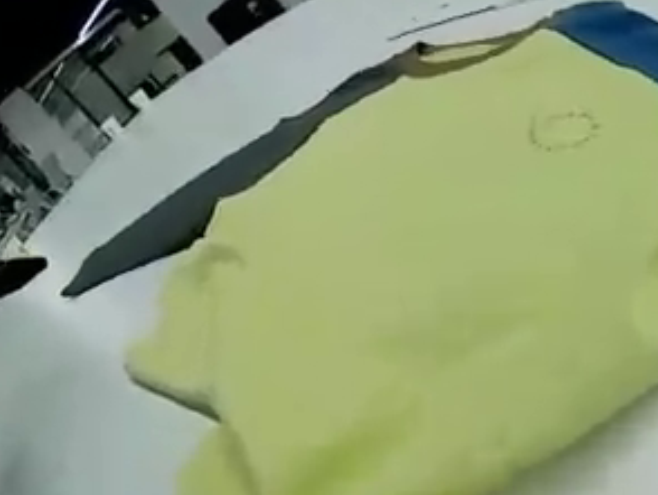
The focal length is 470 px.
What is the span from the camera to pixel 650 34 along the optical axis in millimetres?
201

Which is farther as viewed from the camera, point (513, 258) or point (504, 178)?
point (504, 178)

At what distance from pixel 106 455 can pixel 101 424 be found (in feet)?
0.108

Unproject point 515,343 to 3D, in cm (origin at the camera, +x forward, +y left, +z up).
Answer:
(12.9, -5.5, -2.7)

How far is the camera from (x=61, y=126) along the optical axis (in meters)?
4.950

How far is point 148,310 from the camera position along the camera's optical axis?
0.329m

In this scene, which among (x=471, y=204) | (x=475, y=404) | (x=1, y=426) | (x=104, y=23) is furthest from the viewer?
(x=104, y=23)

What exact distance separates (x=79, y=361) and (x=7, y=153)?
19.091ft

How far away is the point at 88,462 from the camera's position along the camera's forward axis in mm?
237

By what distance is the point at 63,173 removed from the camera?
16.461 feet

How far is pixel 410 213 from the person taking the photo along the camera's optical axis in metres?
0.208

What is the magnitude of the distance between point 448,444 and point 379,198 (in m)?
0.143

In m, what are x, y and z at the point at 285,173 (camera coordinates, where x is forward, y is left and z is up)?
(0.329, 0.030, 0.052)

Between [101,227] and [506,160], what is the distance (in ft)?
2.014

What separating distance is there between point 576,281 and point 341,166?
18.0 centimetres

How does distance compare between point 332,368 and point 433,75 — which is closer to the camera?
point 332,368

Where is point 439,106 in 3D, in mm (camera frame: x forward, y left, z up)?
(272, -66, 86)

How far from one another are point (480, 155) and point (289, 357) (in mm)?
128

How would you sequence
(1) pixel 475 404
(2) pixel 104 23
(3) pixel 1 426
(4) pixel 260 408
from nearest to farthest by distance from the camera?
1. (1) pixel 475 404
2. (4) pixel 260 408
3. (3) pixel 1 426
4. (2) pixel 104 23

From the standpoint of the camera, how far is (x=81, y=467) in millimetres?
239

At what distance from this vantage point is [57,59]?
184.11 inches

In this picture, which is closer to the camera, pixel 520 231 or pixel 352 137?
pixel 520 231

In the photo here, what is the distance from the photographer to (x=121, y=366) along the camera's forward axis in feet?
0.965
